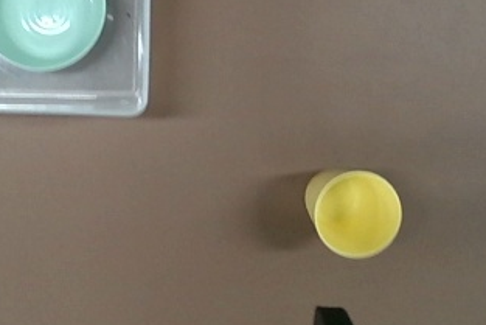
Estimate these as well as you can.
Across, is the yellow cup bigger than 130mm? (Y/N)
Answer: N
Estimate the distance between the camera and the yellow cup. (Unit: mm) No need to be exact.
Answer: The camera depth at the yellow cup is 593mm.
